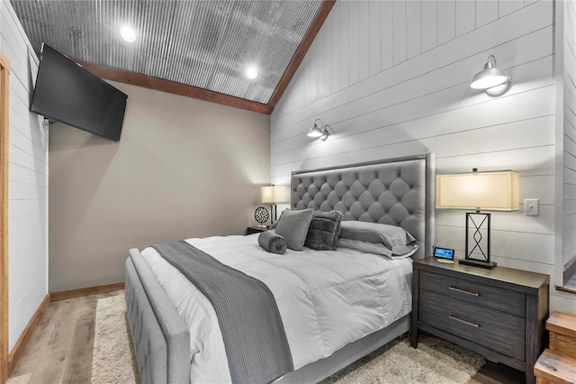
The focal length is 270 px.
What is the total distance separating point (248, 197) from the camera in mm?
4574

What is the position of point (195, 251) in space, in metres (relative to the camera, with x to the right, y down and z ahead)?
(-0.79, 0.51, 2.34)

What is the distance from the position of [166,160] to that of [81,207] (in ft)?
3.76

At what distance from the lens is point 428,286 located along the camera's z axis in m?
2.05

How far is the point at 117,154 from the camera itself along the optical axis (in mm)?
3525

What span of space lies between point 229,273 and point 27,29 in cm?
342

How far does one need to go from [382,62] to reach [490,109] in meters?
1.24

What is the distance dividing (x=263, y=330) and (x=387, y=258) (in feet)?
4.26

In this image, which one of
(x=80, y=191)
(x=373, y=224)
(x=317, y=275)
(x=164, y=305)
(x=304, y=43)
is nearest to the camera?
(x=164, y=305)

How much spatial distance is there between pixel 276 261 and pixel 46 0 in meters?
3.42

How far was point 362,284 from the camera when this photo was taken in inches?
72.9

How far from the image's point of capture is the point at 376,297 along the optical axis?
6.27 feet

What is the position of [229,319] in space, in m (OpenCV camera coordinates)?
(-0.28, 0.59, 1.28)

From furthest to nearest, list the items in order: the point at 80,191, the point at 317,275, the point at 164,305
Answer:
the point at 80,191
the point at 317,275
the point at 164,305

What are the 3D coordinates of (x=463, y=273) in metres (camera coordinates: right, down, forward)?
(1.18, 0.55, 1.84)

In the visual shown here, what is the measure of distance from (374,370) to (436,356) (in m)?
0.53

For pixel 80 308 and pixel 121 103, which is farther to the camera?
pixel 121 103

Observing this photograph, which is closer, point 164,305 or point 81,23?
point 164,305

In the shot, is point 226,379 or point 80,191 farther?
point 80,191

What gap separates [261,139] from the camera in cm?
475

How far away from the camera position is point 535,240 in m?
1.93

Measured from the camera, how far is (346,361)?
1780 mm

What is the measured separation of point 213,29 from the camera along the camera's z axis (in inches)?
136
